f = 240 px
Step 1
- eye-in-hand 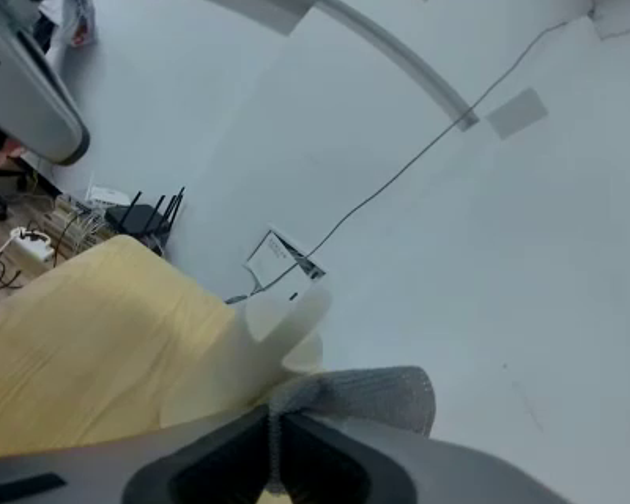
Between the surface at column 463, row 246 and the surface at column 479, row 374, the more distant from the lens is the surface at column 463, row 246.
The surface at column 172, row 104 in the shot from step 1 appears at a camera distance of 79.9 centimeters.
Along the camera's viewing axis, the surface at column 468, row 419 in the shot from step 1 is 29.6 centimeters out.
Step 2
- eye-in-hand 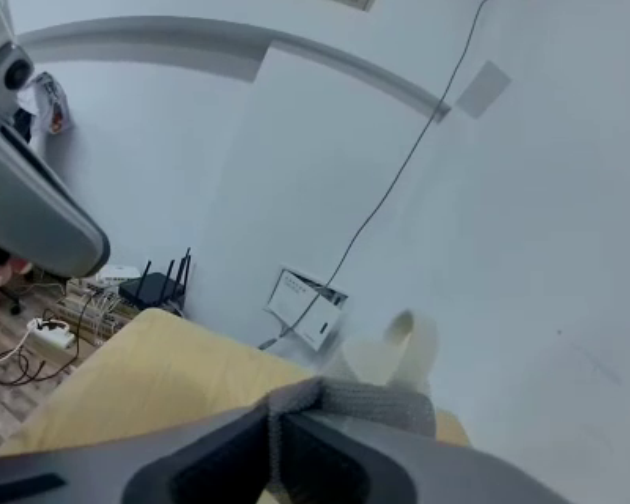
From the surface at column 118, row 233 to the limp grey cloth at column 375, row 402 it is 126.9 centimeters.
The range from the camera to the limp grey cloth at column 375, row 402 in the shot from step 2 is 9.7 centimeters.
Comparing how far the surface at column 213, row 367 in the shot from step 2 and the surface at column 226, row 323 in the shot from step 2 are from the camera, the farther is the surface at column 226, row 323 in the shot from step 2.
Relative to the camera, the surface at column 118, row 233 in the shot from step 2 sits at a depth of 91.1 centimeters.
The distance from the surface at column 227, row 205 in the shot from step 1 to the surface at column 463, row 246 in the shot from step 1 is 80.5 centimeters.
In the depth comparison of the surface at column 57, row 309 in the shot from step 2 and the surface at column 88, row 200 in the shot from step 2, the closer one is the surface at column 57, row 309 in the shot from step 2.
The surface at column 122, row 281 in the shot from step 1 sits 24.9 centimeters from the camera.
